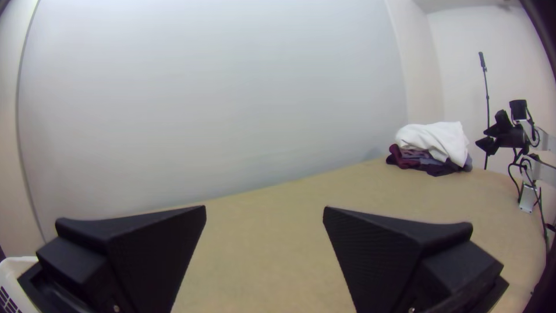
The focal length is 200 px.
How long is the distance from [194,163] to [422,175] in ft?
2.358

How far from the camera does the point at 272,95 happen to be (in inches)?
24.86

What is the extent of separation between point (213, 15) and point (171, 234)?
65.7 centimetres

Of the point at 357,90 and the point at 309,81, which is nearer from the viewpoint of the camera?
the point at 309,81

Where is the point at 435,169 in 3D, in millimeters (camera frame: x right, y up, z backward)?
(532, -39, -524)

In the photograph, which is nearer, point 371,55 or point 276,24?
point 276,24

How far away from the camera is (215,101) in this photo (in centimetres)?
55.2

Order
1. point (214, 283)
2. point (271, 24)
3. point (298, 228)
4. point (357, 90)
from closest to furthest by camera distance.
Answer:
point (214, 283)
point (298, 228)
point (271, 24)
point (357, 90)

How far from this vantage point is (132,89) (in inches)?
17.04

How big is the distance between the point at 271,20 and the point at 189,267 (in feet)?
2.395

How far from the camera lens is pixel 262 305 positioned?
19.0 centimetres

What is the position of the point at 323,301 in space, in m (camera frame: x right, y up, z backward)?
(0.057, -0.171, -0.189)

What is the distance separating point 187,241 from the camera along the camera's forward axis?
0.266ft

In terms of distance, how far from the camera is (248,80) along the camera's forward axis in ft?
1.923

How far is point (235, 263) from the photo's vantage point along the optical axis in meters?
0.268

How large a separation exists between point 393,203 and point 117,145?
2.408ft

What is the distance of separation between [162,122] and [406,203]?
661 mm

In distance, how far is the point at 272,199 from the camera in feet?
1.609

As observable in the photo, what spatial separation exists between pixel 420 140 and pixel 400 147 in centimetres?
8.7

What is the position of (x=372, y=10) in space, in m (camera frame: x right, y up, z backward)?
(0.544, 0.808, -0.804)

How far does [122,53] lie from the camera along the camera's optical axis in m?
0.394

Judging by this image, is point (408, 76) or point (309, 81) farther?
point (408, 76)

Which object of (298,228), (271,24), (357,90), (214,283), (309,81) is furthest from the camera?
(357,90)
